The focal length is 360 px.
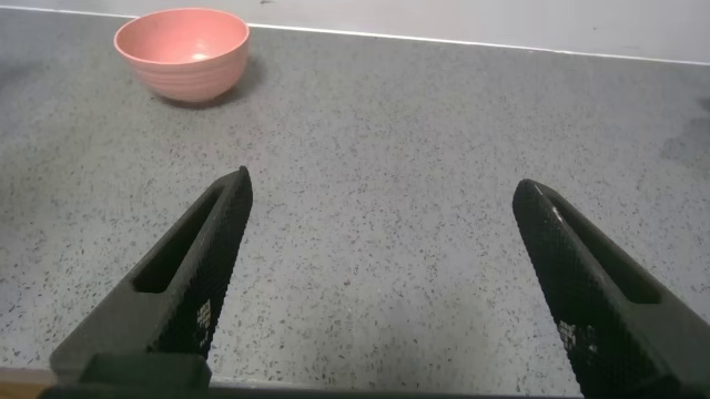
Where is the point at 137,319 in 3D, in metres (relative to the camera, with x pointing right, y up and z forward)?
(-0.040, -0.022, 0.067)

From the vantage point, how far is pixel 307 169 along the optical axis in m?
0.371

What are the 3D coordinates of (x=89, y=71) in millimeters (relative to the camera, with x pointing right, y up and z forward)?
(-357, 179, 483)

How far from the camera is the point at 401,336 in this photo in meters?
0.254

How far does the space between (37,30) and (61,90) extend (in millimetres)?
208

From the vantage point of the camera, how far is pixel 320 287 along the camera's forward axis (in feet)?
0.912

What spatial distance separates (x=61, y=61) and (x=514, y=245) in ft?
2.047

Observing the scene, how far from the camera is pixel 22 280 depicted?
0.888 feet

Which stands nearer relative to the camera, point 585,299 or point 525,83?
point 585,299

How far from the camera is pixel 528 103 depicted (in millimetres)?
482

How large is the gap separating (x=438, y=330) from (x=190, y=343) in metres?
0.215

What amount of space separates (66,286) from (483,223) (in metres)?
0.345

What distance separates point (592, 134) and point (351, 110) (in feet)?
0.985

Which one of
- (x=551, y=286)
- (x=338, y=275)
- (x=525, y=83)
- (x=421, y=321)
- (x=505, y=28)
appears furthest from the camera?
(x=505, y=28)

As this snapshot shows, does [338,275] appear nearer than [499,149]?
Yes

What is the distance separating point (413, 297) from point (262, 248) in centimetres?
12.9

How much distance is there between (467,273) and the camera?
293mm

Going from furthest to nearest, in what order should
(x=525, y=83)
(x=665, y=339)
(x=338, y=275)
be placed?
1. (x=525, y=83)
2. (x=338, y=275)
3. (x=665, y=339)

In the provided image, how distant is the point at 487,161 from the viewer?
394 mm

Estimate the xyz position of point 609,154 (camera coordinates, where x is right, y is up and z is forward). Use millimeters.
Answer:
(299, 57, 414)

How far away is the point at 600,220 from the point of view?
0.342m

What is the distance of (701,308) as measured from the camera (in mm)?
281

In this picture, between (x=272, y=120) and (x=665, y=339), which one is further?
(x=272, y=120)
